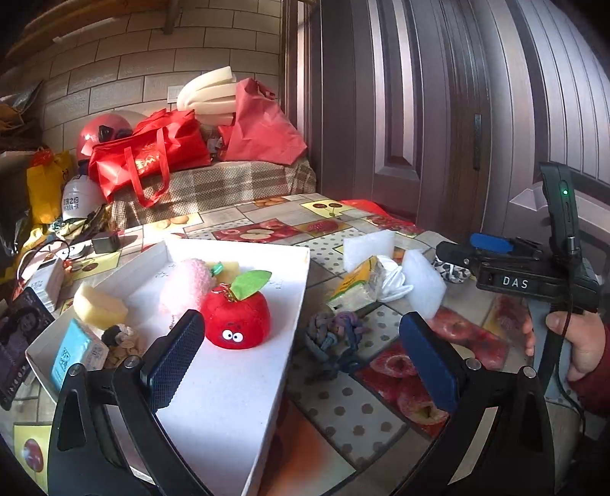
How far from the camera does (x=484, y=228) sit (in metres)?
0.477

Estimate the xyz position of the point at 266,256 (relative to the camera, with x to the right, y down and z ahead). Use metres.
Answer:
(-0.047, 0.008, 0.313)

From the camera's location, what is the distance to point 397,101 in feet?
2.233

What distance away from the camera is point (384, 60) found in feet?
2.106

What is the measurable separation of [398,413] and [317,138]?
92.8cm

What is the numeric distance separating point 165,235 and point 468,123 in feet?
2.574

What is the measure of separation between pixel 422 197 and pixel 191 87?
90.5cm

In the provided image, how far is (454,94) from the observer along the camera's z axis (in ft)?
1.334

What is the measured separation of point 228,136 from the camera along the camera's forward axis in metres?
0.783

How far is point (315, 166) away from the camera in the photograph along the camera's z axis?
90.7 cm

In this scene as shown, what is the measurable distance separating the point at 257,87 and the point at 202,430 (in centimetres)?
98.2

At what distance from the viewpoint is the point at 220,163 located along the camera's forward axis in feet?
2.531

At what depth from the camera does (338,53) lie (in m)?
0.722

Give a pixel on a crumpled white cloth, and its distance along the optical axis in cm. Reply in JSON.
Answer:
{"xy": [393, 281], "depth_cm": 26.1}

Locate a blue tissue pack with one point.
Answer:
(74, 351)

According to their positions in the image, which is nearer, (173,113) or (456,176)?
(456,176)

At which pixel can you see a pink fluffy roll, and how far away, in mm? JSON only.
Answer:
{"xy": [187, 286], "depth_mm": 220}

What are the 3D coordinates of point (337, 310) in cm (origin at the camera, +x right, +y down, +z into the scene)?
(3.9, 6.5, 25.1)

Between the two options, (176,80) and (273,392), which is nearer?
(273,392)

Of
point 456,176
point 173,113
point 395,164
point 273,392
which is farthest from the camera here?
point 395,164
